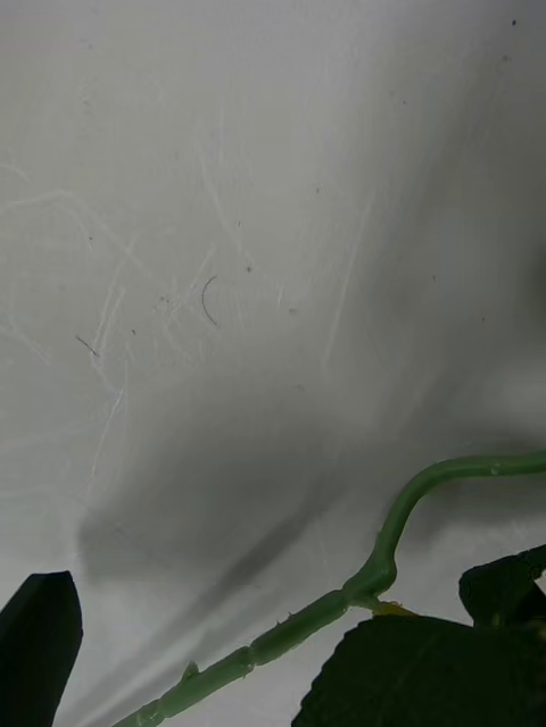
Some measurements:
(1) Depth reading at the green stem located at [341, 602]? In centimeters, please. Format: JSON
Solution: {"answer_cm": 12.0}
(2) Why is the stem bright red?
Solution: It's green, not red.
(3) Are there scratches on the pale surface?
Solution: Yes, the pale surface has several light scratches on it.
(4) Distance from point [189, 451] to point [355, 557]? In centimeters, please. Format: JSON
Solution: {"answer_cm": 5.3}
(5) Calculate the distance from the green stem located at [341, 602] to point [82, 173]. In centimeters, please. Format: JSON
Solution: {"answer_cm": 12.0}
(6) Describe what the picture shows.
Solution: A bent green plant stem and some dark leaves lie across the lower part of the view, against a scratched, pale grey surface with soft shadows.
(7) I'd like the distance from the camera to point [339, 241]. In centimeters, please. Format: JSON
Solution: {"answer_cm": 8.7}
